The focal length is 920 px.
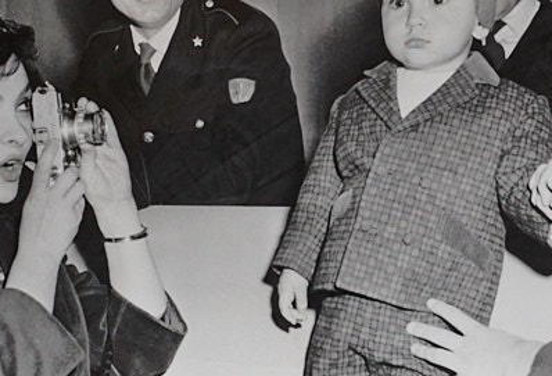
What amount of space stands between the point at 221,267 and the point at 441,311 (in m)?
0.47

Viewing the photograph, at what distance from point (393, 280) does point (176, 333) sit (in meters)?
0.49

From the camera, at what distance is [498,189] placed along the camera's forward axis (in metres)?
1.67

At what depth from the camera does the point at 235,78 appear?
190cm

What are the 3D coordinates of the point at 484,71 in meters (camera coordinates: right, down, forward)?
(0.39, -0.22, 1.73)

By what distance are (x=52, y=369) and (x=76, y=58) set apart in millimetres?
655

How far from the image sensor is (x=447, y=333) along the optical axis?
5.44 ft

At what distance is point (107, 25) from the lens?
196cm

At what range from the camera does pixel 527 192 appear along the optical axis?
163cm

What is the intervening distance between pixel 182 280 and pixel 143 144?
29cm

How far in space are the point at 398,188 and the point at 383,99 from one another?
179 mm

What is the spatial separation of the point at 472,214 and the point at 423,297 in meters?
0.17

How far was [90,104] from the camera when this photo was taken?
194 centimetres

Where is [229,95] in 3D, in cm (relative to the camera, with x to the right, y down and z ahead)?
(-10, -19, 190)

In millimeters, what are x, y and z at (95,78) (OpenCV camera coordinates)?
(-385, -233, 1949)

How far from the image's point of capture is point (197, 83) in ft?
6.27

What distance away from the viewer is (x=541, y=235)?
1637mm

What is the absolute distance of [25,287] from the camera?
1.78 meters
